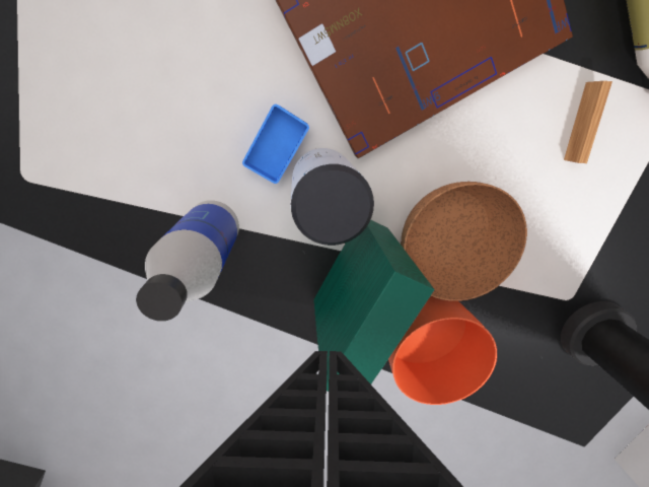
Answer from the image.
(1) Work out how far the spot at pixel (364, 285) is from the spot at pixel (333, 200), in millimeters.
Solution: 83
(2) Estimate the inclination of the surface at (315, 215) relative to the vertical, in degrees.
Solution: 90
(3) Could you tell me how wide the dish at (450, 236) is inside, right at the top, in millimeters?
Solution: 128
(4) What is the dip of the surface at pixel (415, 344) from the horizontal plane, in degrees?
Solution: 0
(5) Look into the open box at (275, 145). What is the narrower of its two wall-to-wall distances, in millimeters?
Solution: 37
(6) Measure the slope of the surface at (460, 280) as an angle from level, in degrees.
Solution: 67
